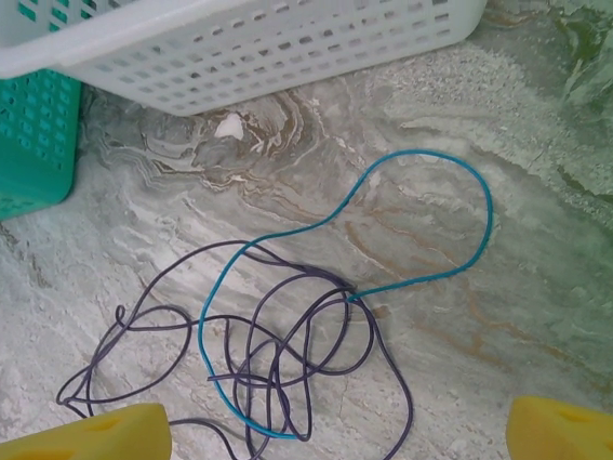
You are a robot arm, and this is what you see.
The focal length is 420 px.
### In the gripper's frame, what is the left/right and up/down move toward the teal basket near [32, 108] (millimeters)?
Left by 189 mm, up by 46 mm.

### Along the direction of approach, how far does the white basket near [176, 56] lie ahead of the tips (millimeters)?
About 149 mm.

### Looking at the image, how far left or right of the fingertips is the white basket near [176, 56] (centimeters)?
Left by 7.4 cm.

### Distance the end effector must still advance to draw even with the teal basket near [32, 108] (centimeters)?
About 20.9 cm.

